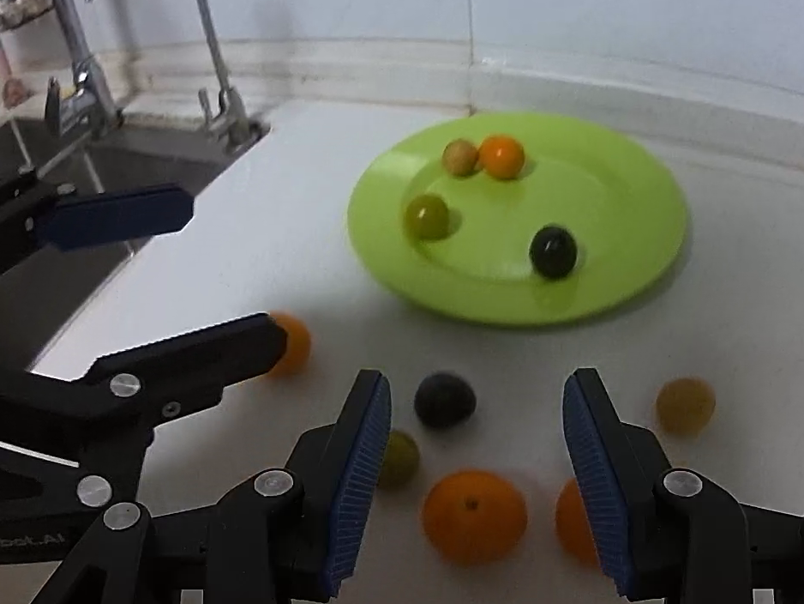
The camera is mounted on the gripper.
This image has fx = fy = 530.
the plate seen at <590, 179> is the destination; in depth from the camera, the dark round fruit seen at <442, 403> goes farther
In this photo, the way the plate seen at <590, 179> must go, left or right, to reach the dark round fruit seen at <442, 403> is left.
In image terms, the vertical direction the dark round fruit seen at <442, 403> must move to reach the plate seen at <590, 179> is up.
